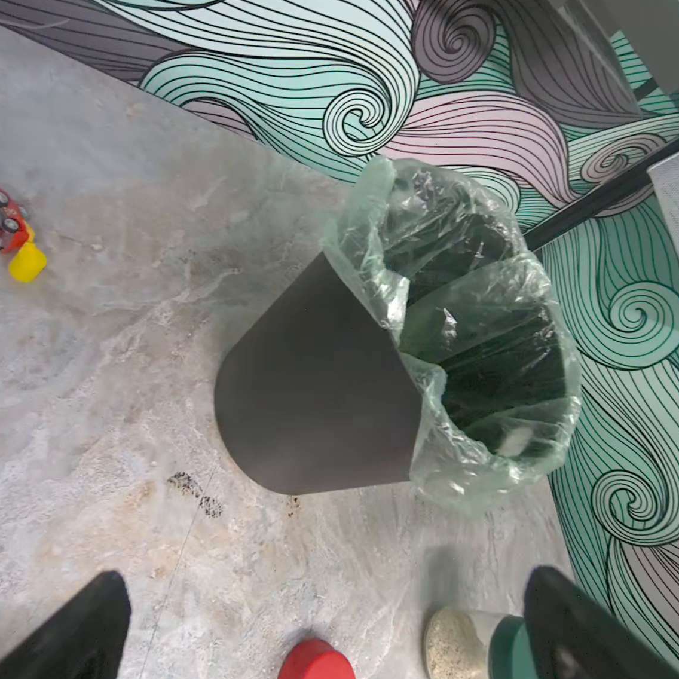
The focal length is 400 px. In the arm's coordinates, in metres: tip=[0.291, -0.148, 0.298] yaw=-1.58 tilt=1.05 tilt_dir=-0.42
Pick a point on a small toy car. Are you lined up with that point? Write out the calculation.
Small toy car: at (0, 216)
Spot straight below the gripper: (114, 570)
Offset right in the picture ≈ -0.138 m
Offset up in the picture ≈ 0.241 m
Picture right, in the arm's axes = (cos(yaw), sin(yaw)) = (cos(-1.58), sin(-1.58)) = (-0.009, -1.000)
Picture up, in the arm's axes = (-sin(yaw), cos(yaw)) = (1.000, -0.009)
Move = offset right × picture right + offset up × picture up = -0.138 × (-0.009, -1.000) + 0.241 × (1.000, -0.009) = (0.242, 0.136) m
Target = tip + move = (0.291, -0.148) + (0.242, 0.136) = (0.533, -0.012) m
Length of the move = √(0.242² + 0.136²) = 0.278 m
Lined up (within 0.02 m)? 0.278 ≥ 0.02, so no
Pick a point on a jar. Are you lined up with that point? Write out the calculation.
Jar: at (479, 654)
Spot straight below the gripper: (114, 570)
Offset right in the picture ≈ 0.342 m
Offset up in the picture ≈ -0.075 m
Picture right, in the arm's axes = (cos(yaw), sin(yaw)) = (cos(-1.58), sin(-1.58)) = (-0.009, -1.000)
Picture up, in the arm's axes = (-sin(yaw), cos(yaw)) = (1.000, -0.009)
Move = offset right × picture right + offset up × picture up = 0.342 × (-0.009, -1.000) + (-0.075) × (1.000, -0.009) = (-0.078, -0.341) m
Target = tip + move = (0.291, -0.148) + (-0.078, -0.341) = (0.213, -0.489) m
Length of the move = √((-0.078)² + (-0.341)²) = 0.350 m
Lined up (within 0.02 m)? 0.350 ≥ 0.02, so no
